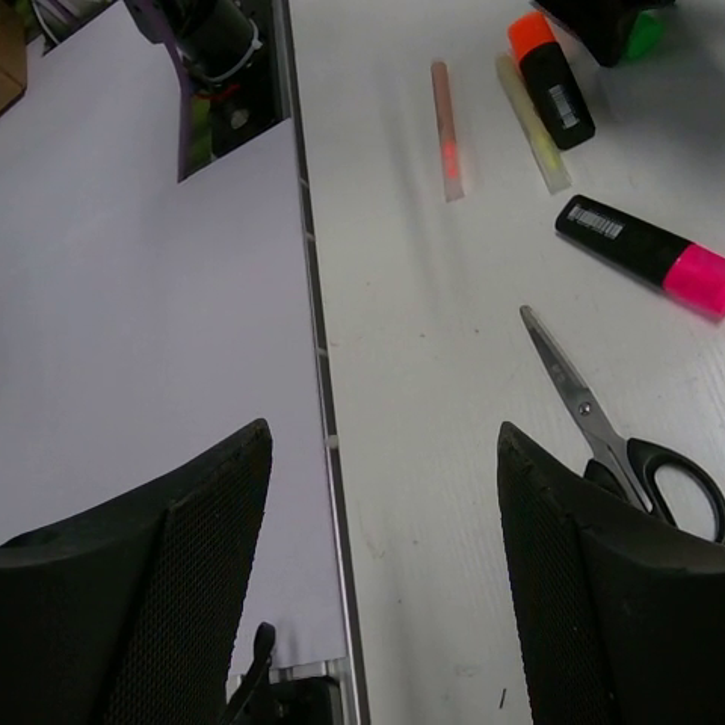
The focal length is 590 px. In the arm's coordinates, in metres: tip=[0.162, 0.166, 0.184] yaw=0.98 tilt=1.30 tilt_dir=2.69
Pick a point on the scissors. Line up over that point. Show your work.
Scissors: at (623, 467)
Where the gripper would land: (544, 522)
Gap right in the picture ≈ 0.041 m
Gap up in the picture ≈ 0.023 m
Picture right, in the arm's axes = (cos(yaw), sin(yaw)) = (cos(0.98), sin(0.98)) = (0.557, 0.830)
Picture up, in the arm's axes = (-sin(yaw), cos(yaw)) = (-0.830, 0.557)
Move = gap right × picture right + gap up × picture up = 0.041 × (0.557, 0.830) + 0.023 × (-0.830, 0.557) = (0.004, 0.047) m
Target = tip + move = (0.162, 0.166) + (0.004, 0.047) = (0.166, 0.213) m
Distance to move = √(0.004² + 0.047²) = 0.047 m
Already lined up (within 0.02 m)? 0.047 ≥ 0.02, so no
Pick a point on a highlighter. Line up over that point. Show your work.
Highlighter: at (675, 265)
Where the gripper would land: (544, 522)
Gap right in the picture ≈ 0.079 m
Gap up in the picture ≈ 0.118 m
Picture right, in the arm's axes = (cos(yaw), sin(yaw)) = (cos(0.98), sin(0.98)) = (0.557, 0.830)
Picture up, in the arm's axes = (-sin(yaw), cos(yaw)) = (-0.830, 0.557)
Move = gap right × picture right + gap up × picture up = 0.079 × (0.557, 0.830) + 0.118 × (-0.830, 0.557) = (-0.054, 0.131) m
Target = tip + move = (0.162, 0.166) + (-0.054, 0.131) = (0.108, 0.297) m
Distance to move = √((-0.054)² + 0.131²) = 0.142 m
Already lined up (within 0.02 m)? 0.142 ≥ 0.02, so no
